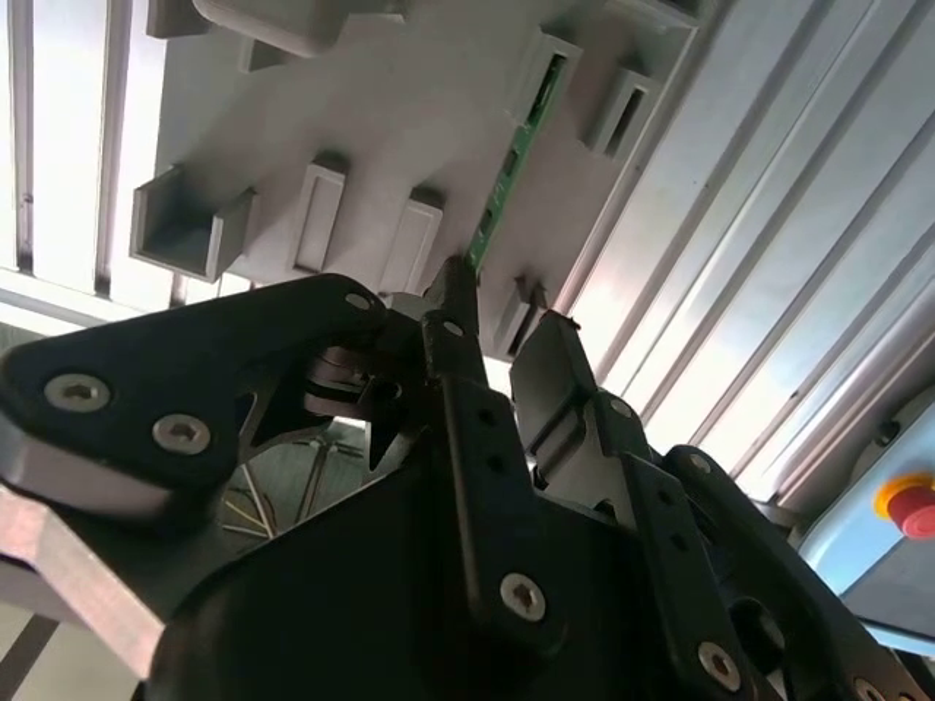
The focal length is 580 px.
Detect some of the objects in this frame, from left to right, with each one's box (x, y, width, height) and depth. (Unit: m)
- green circuit board: [468, 54, 99, 219], 0.248 m
- red emergency stop button: [874, 475, 61, 64], 0.319 m

